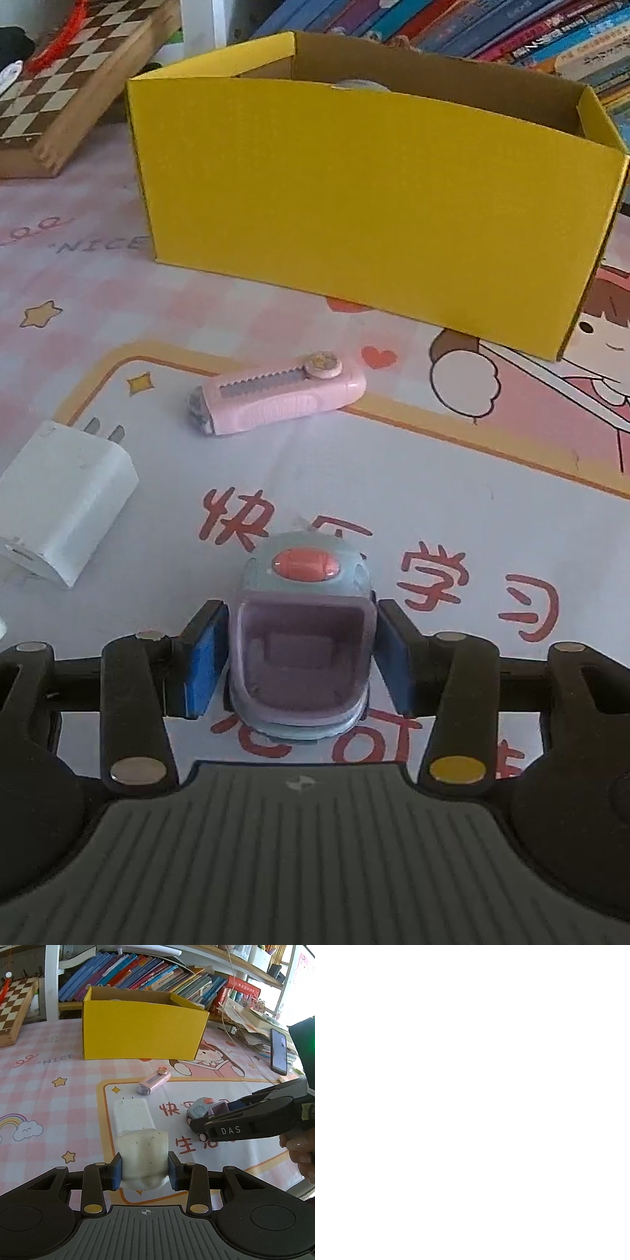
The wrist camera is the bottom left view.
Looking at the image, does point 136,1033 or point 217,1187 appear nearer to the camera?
point 217,1187

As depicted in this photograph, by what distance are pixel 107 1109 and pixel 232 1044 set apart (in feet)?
1.691

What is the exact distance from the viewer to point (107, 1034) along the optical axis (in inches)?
11.75

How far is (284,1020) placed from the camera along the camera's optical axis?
672 millimetres

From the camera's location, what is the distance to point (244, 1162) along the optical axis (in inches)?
8.69

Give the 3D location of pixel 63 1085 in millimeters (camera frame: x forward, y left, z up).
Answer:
(260, 149, 29)

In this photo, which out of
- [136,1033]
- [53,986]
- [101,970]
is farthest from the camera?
[101,970]

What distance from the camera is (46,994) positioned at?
39.8 centimetres

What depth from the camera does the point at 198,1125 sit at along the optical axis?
0.216 m

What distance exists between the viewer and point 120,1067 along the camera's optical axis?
32.2 cm

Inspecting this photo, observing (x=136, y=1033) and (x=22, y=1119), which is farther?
(x=136, y=1033)

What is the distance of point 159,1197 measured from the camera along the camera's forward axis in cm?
16.8

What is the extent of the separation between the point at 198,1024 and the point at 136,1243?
1.191ft

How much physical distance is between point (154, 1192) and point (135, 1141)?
72 millimetres

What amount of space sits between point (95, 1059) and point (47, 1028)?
9.64 inches

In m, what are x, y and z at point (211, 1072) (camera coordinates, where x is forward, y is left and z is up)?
(0.379, -0.119, 0.066)

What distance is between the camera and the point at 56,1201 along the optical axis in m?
0.056

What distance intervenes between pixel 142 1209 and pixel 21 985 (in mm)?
656

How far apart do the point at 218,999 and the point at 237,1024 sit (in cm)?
21.0

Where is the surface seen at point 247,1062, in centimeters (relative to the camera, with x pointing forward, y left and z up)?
(47.8, -26.7, 11.9)

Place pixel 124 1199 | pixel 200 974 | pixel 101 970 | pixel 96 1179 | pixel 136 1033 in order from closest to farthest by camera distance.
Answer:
pixel 96 1179 → pixel 124 1199 → pixel 136 1033 → pixel 101 970 → pixel 200 974

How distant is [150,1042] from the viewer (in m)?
0.336
